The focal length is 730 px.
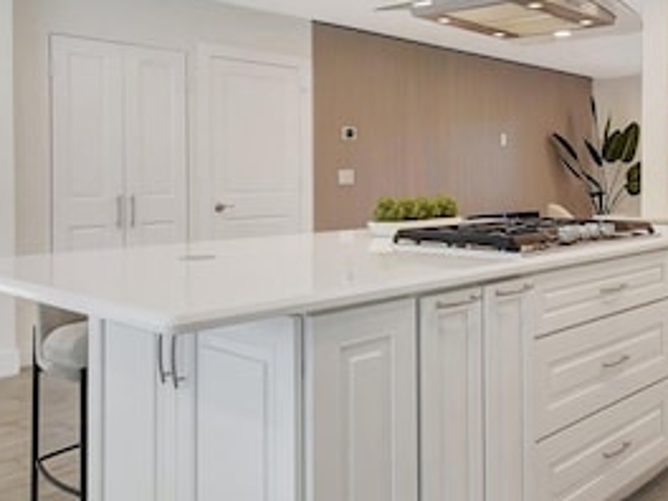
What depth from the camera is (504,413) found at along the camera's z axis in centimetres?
189

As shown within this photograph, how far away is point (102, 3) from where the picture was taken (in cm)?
470

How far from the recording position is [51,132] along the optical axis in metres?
4.57

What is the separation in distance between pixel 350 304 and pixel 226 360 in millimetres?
321

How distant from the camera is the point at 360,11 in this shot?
536 centimetres

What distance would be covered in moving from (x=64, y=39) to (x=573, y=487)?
3879mm

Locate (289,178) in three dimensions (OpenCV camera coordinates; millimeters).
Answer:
(-305, -562, 5681)

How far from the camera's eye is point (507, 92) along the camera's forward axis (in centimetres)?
747

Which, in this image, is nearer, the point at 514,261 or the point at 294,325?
the point at 294,325

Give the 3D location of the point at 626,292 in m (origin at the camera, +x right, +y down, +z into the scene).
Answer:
(0.97, 0.14, 2.31)

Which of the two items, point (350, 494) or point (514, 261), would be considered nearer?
point (350, 494)

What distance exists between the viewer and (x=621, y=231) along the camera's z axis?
104 inches

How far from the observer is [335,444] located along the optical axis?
1.54 m

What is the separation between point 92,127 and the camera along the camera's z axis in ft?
15.5

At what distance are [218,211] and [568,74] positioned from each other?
200 inches

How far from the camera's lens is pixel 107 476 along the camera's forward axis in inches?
83.9

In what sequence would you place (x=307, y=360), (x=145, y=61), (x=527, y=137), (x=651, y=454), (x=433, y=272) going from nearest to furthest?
1. (x=307, y=360)
2. (x=433, y=272)
3. (x=651, y=454)
4. (x=145, y=61)
5. (x=527, y=137)

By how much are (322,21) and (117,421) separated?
4.34 m

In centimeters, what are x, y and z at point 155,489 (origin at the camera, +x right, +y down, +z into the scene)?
(-41, 57, 194)

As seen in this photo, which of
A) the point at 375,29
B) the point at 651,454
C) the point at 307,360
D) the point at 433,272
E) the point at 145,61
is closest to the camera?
the point at 307,360

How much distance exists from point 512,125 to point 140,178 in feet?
13.8

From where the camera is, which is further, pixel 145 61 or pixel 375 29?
pixel 375 29

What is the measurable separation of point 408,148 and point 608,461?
14.8 feet
